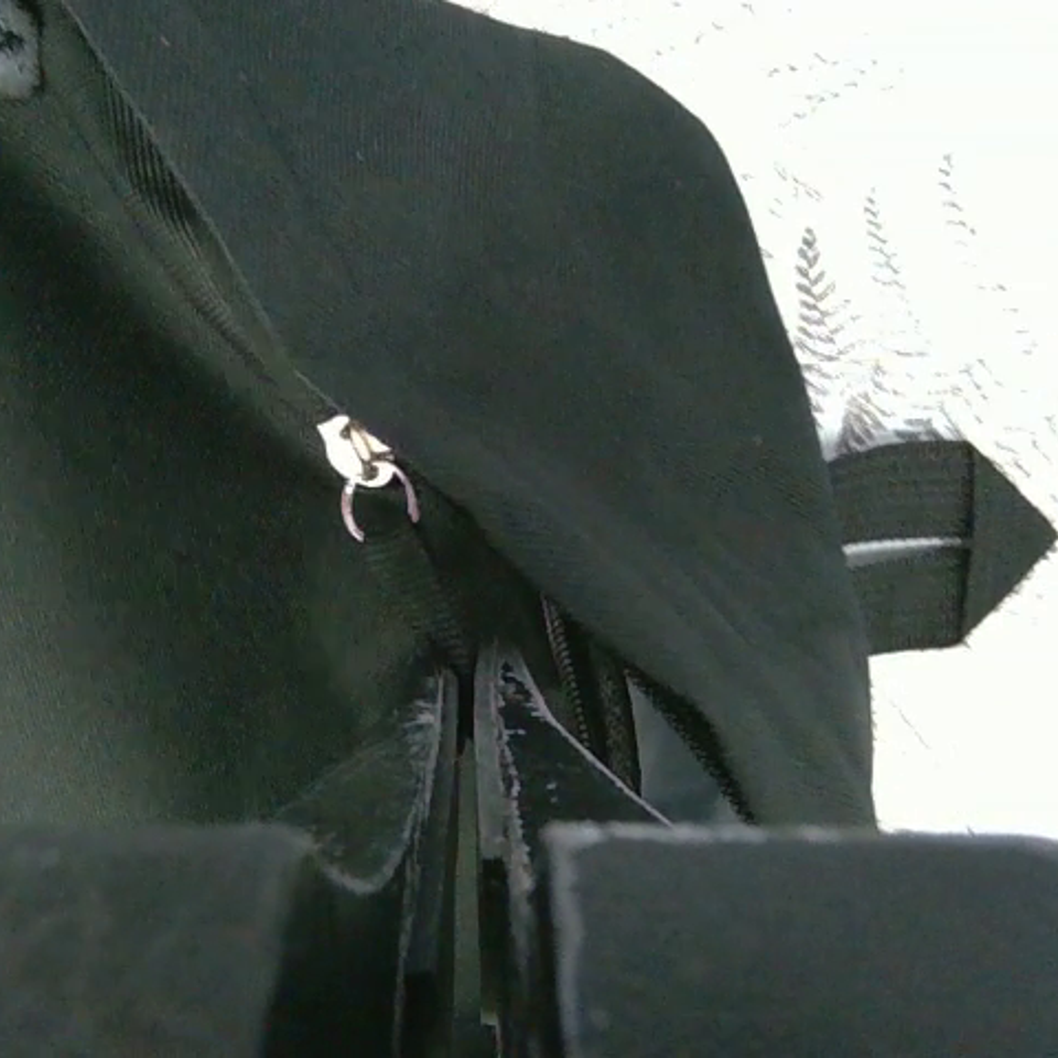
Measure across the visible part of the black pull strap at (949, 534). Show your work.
Actual size ≈ 5.0 cm
Edges: (927, 441), (972, 629)
Size in the image = sqrt((972 - 927)^2 + (629 - 441)^2) = 193 px
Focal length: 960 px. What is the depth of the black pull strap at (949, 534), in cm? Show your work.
Depth = focal length * actual size / size in the image = 960 * 5.0 / 193 = 24.9 cm
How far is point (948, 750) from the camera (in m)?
0.247
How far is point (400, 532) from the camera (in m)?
0.138
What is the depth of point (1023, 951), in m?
0.031
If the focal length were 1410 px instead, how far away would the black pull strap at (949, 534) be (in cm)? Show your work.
Depth = focal length * actual size / size in the image = 1410 * 5.0 / 193 = 36.5 cm
